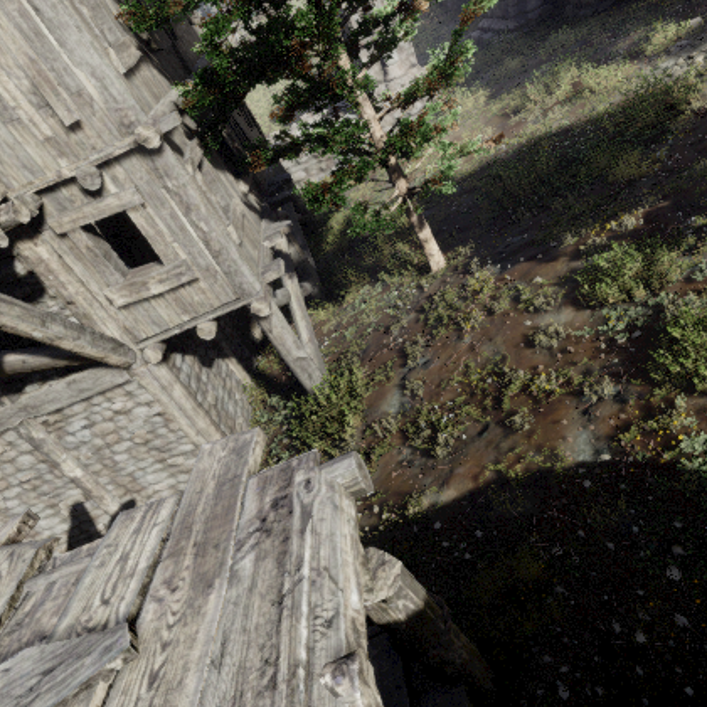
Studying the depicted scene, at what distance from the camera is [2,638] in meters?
3.12

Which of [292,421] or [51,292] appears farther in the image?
[292,421]

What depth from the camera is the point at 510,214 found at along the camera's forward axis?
1217 centimetres

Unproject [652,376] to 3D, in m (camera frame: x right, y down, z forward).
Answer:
(3.67, 0.29, 6.43)

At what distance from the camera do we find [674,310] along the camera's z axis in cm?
708

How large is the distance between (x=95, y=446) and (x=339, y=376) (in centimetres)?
472

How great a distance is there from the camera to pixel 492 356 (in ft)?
28.4

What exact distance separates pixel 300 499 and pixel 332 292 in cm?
1160

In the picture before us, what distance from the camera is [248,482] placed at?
11.4ft

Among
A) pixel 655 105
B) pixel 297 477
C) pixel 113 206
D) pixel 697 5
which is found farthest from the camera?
pixel 697 5

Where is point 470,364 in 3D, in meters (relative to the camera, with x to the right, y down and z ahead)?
(1.93, 0.19, 8.74)

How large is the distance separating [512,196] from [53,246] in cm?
908

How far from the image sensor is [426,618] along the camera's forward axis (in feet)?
12.4

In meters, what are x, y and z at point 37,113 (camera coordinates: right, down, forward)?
(-4.03, -3.06, 7.26)

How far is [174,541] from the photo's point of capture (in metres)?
3.20

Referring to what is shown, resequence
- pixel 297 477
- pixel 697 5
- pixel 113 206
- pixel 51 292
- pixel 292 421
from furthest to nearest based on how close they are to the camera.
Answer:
1. pixel 697 5
2. pixel 292 421
3. pixel 51 292
4. pixel 113 206
5. pixel 297 477

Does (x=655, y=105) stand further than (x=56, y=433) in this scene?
Yes

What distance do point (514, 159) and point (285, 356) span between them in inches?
330

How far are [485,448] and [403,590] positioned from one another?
4145mm

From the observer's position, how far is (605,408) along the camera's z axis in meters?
6.74

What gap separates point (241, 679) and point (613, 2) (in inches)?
870

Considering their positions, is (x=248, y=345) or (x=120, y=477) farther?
(x=248, y=345)

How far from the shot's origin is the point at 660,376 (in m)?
6.66
